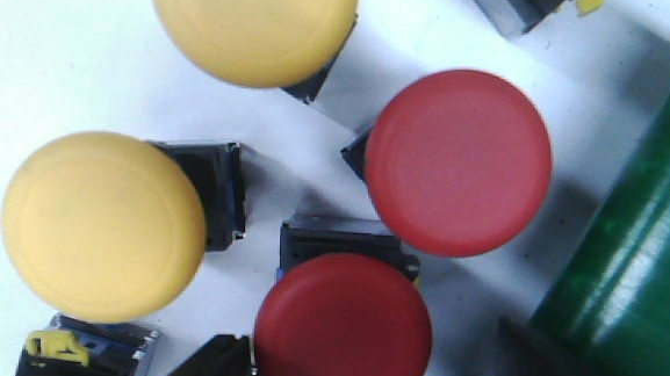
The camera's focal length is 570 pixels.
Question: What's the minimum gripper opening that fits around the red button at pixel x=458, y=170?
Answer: 1.5 inches.

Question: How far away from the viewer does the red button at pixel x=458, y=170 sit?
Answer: 4.5 inches.

